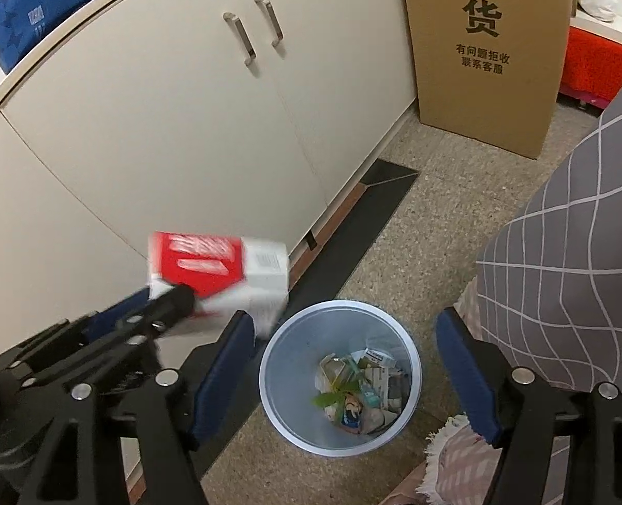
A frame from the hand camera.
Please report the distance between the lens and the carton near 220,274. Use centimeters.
20.0

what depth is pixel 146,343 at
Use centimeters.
10.3

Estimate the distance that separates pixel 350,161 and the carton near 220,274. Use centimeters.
70.7

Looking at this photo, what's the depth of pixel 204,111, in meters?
0.455

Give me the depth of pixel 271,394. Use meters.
0.480

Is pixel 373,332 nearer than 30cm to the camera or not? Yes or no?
No

